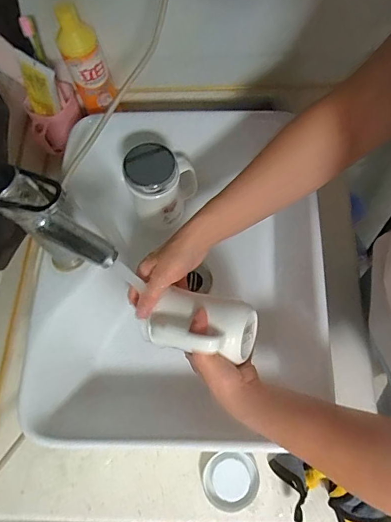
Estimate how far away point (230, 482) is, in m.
0.536
